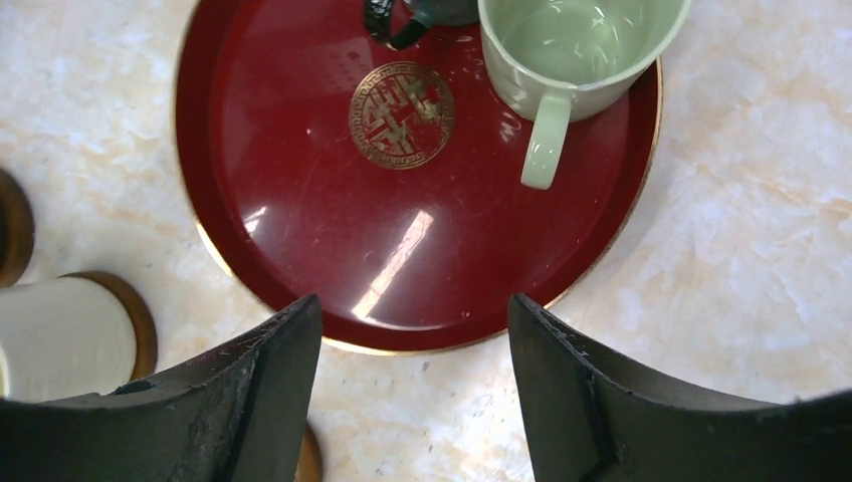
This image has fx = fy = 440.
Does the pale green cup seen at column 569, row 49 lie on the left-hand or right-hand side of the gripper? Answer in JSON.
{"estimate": "right"}
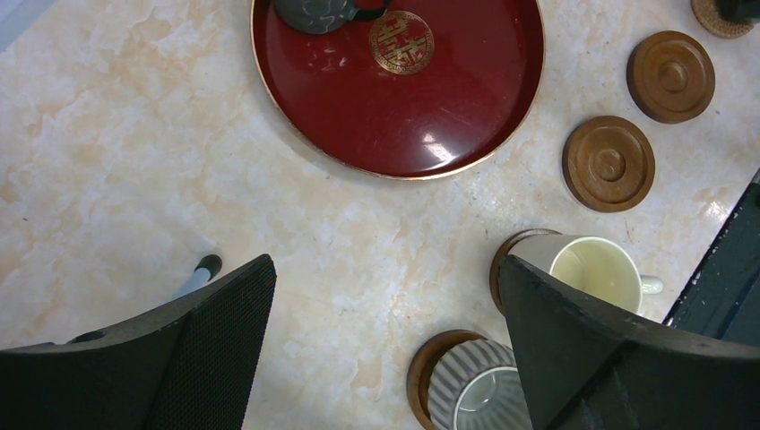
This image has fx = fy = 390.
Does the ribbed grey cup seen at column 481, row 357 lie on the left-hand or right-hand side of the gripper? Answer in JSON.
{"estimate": "right"}
